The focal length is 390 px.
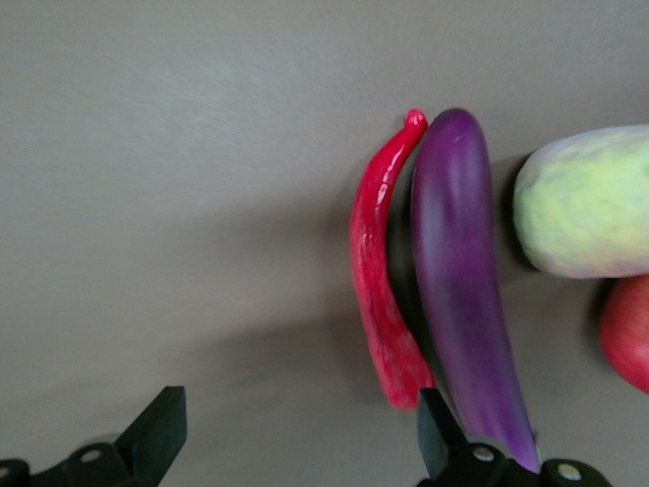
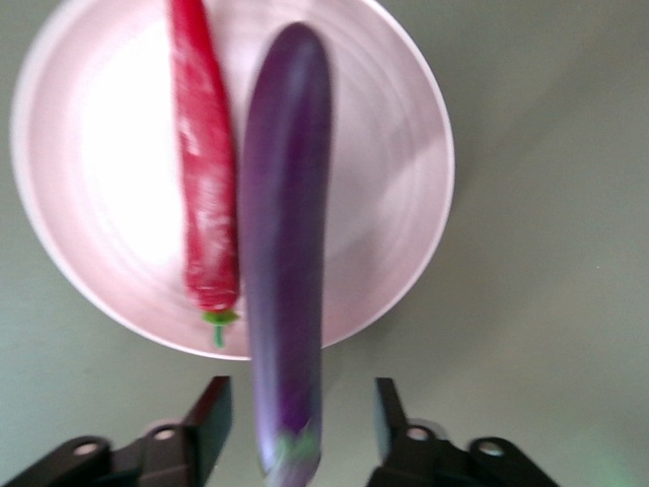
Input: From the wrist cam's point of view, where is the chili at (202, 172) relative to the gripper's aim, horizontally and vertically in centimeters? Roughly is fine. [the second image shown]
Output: 5 cm to the left, 9 cm up
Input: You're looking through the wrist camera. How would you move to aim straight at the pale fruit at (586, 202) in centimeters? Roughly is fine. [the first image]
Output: 12 cm to the right, 8 cm up
